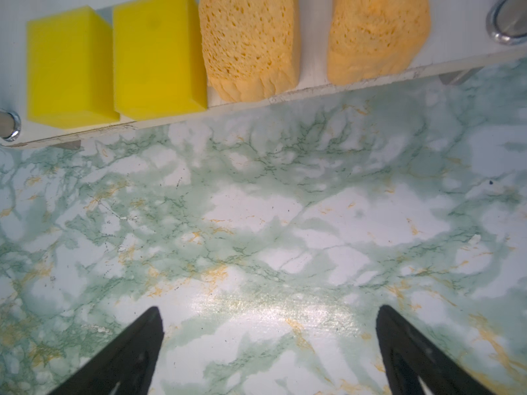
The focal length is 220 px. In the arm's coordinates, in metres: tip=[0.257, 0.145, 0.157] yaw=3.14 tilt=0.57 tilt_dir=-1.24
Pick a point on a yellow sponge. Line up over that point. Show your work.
Yellow sponge: pixel (159, 67)
Where the gripper would land: (294, 251)
Error right in the image: about -0.096 m
Error up in the image: about 0.147 m
Image right, in the arm's axes = (cos(yaw), sin(yaw)) = (cos(3.14), sin(3.14)) = (-1.000, 0.002)
Image up, in the arm's axes = (-sin(yaw), cos(yaw)) = (-0.002, -1.000)
Move = error right * image right + error up * image up = -0.096 * (-1.000, 0.002) + 0.147 * (-0.002, -1.000) = (0.096, -0.147) m
Goal = tip + move = (0.257, 0.145) + (0.096, -0.147) = (0.353, -0.002) m
Length of the move = sqrt(0.096^2 + (-0.147)^2) = 0.176 m
Lined up before the move (within 0.02 m)? 0.176 >= 0.02, so no
